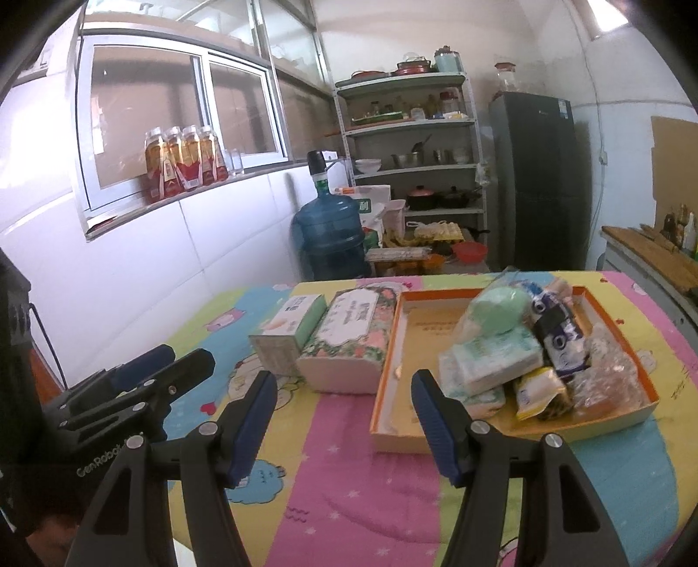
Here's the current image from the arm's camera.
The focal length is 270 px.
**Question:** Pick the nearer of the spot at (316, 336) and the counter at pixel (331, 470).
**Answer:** counter at pixel (331, 470)

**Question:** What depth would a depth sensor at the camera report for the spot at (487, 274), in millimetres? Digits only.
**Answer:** 439

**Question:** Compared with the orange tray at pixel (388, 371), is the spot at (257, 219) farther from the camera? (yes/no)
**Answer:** Yes

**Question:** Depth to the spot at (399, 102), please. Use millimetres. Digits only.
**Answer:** 1698

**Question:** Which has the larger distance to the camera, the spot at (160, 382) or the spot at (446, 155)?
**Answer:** spot at (446, 155)

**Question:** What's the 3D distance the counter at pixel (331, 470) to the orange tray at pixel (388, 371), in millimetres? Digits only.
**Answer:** 112

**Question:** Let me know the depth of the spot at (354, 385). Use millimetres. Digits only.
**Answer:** 264

